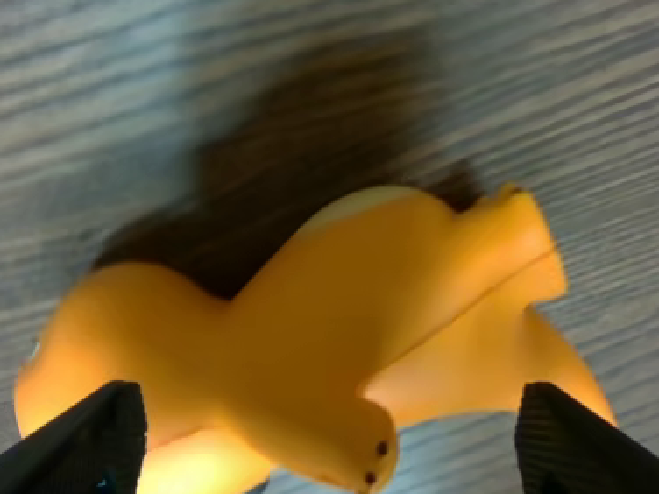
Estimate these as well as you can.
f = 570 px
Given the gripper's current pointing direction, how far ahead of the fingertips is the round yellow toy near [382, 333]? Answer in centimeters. 2.5 cm.
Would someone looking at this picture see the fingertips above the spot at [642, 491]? Yes.
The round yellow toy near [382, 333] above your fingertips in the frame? Yes.
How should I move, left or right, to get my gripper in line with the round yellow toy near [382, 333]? Right.
